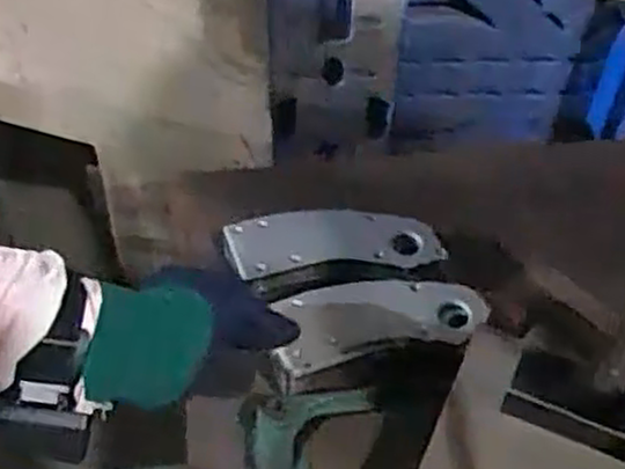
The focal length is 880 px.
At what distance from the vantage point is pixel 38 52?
3.661 feet

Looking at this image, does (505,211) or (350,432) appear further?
(505,211)

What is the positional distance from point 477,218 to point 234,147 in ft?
1.562

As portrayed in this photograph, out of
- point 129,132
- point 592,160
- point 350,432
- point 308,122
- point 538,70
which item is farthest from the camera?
point 129,132

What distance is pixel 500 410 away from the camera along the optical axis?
53.4 cm

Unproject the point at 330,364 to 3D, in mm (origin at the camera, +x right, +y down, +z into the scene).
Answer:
(14, 99, 665)

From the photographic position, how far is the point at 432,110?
46.11 inches

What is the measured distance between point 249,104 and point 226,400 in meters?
0.610

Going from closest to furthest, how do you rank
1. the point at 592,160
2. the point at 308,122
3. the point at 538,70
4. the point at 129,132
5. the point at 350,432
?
1. the point at 350,432
2. the point at 592,160
3. the point at 308,122
4. the point at 538,70
5. the point at 129,132

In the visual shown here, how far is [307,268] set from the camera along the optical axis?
2.363 ft

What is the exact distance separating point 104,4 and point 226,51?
161mm

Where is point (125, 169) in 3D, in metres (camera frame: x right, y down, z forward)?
(-0.277, -0.096, 1.306)

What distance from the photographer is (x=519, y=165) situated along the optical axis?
85.3 centimetres

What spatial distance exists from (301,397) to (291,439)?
1.31 inches

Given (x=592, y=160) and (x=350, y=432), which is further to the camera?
(x=592, y=160)

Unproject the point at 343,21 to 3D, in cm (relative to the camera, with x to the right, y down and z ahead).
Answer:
(3.1, -21.6, 89.0)

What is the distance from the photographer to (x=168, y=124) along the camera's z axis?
120.1cm

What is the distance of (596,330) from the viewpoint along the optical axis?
0.556m

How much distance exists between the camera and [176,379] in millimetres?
527

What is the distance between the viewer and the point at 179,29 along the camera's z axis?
111.3 centimetres

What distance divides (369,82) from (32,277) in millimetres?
540

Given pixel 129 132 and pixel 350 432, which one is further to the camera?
pixel 129 132

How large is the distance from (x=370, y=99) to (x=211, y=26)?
0.892ft
